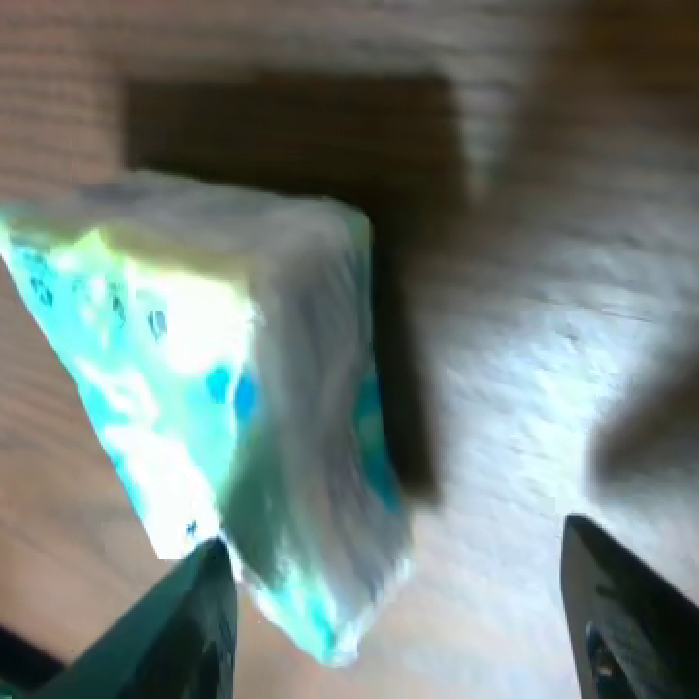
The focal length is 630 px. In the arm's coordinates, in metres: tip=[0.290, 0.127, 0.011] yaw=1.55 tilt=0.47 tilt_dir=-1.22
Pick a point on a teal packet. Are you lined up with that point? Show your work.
Teal packet: pixel (193, 282)
Going straight down, the gripper lands at: (414, 511)
Error right in the image ~ -0.021 m
Error up in the image ~ 0.048 m
Image right, in the arm's axes = (cos(yaw), sin(yaw)) = (cos(1.55), sin(1.55)) = (0.021, 1.000)
Image up, in the arm's axes = (-sin(yaw), cos(yaw)) = (-1.000, 0.021)
Move = error right * image right + error up * image up = -0.021 * (0.021, 1.000) + 0.048 * (-1.000, 0.021) = (-0.048, -0.020) m
Goal = tip + move = (0.290, 0.127) + (-0.048, -0.020) = (0.242, 0.107) m
Length of the move = sqrt((-0.048)**2 + (-0.020)**2) = 0.052 m
Lined up (within 0.02 m)? 0.052 >= 0.02, so no
